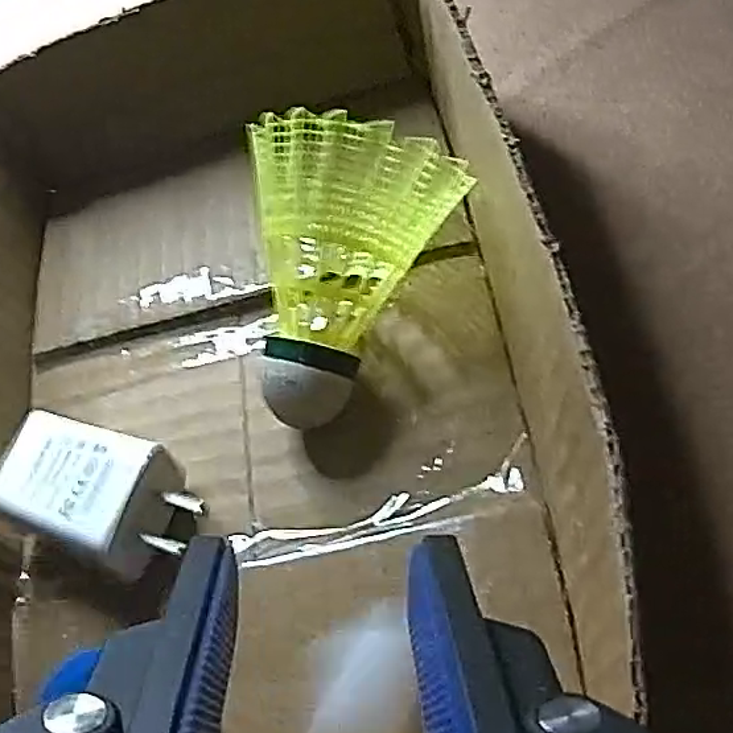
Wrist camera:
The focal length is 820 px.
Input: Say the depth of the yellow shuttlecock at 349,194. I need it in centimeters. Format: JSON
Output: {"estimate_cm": 20.3}
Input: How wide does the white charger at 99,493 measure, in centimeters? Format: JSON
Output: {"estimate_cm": 3.5}
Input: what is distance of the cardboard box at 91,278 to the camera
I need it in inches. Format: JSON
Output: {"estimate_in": 10.9}
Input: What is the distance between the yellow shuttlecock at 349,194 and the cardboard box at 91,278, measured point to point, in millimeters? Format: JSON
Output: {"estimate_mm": 115}
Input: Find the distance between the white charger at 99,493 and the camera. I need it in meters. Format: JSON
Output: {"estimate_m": 0.208}
